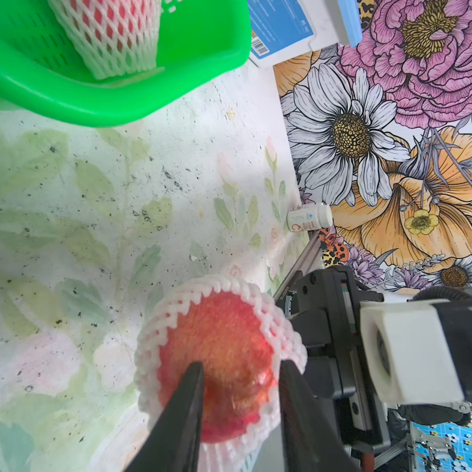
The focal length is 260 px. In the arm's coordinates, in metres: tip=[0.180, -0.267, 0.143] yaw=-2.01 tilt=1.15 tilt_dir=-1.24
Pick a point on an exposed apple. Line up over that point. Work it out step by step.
Exposed apple: at (222, 351)
Where the gripper would land: (225, 374)
Offset right in the picture ≈ 0.001 m
Offset up in the picture ≈ 0.006 m
Picture right, in the arm's axes = (cos(yaw), sin(yaw)) = (cos(-2.01), sin(-2.01)) = (-0.425, -0.905)
Picture up, in the arm's axes = (-sin(yaw), cos(yaw)) = (0.905, -0.425)
Move = offset right · picture right + offset up · picture up = 0.001 · (-0.425, -0.905) + 0.006 · (0.905, -0.425) = (0.005, -0.003) m
Target = tip + move = (0.180, -0.267) + (0.005, -0.003) = (0.185, -0.270) m
Distance to move = √(0.005² + (-0.003)²) = 0.006 m
Lined up before the move (within 0.02 m)? 0.006 < 0.02, so yes
